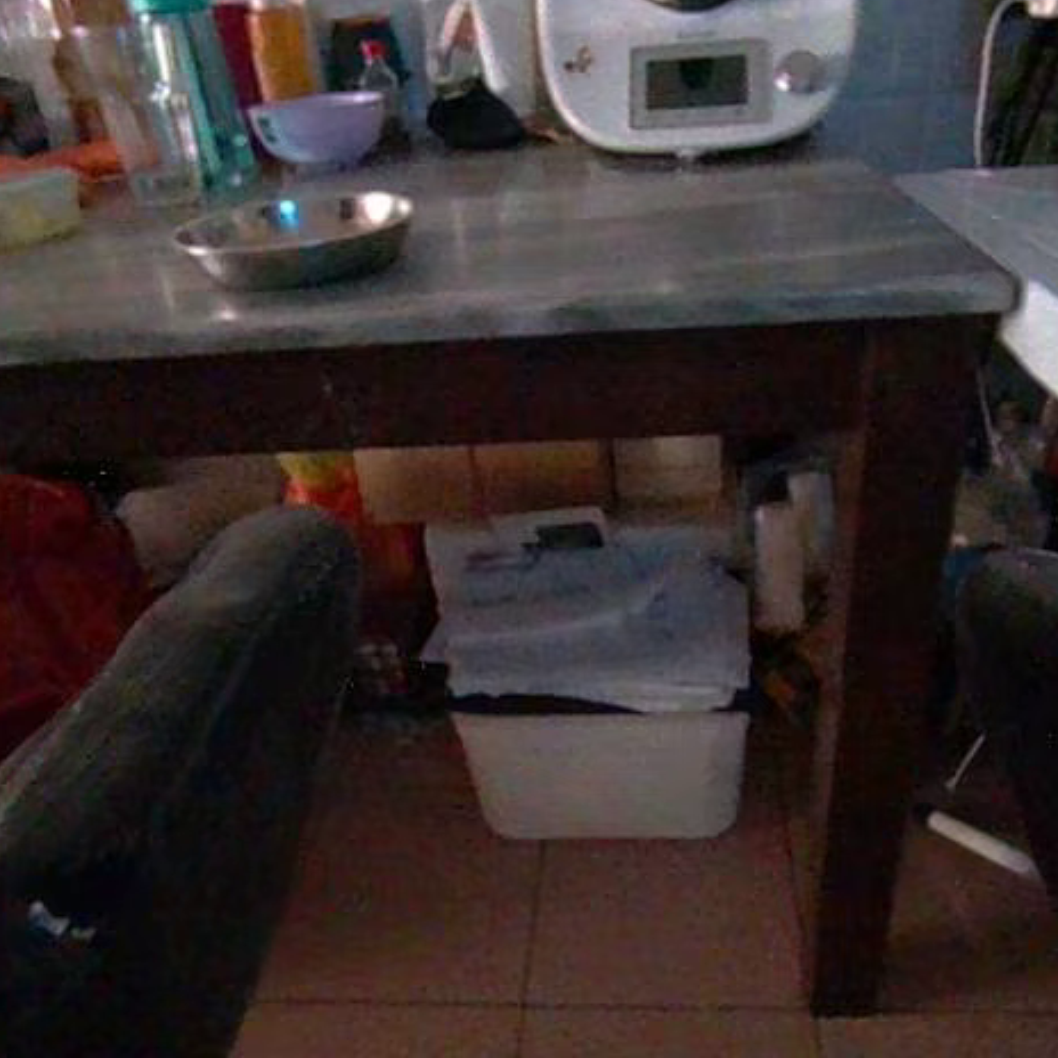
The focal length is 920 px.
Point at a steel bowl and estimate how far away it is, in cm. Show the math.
Position in the image: (288, 258)
Opposite edges: (182, 252), (405, 233)
Apparent size = √((405 - 182)² + (252 - 233)²) = 224 px
True size ≈ 13.1 cm
Distance = focal length · true size / apparent size = 920 · 13.1 / 224 = 53.8 cm
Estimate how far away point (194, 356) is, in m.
0.520
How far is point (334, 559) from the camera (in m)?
0.093
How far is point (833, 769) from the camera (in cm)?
68.1
